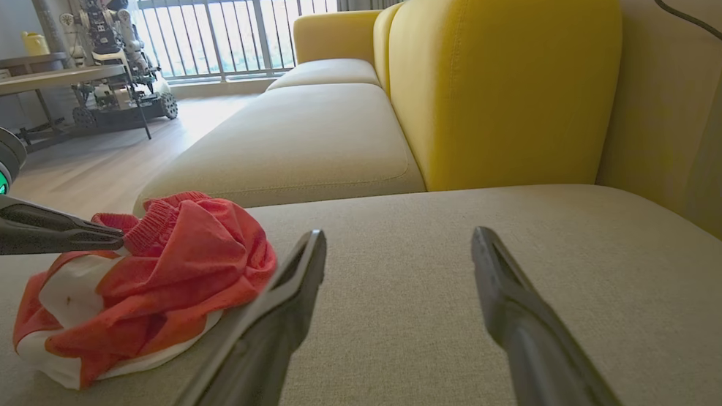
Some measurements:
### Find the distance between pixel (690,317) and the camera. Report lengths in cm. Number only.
25.9

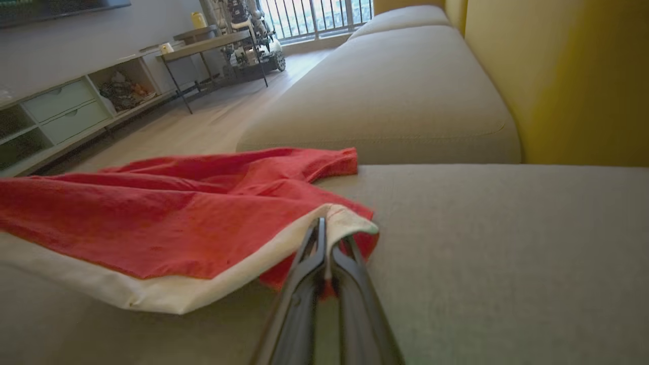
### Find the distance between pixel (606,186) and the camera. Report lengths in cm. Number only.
20.4

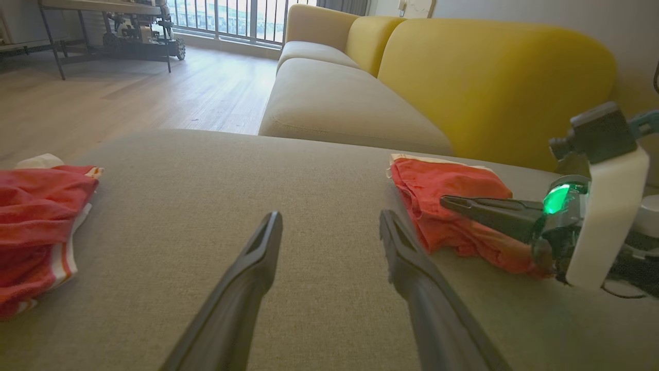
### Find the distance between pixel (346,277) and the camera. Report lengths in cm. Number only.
22.8

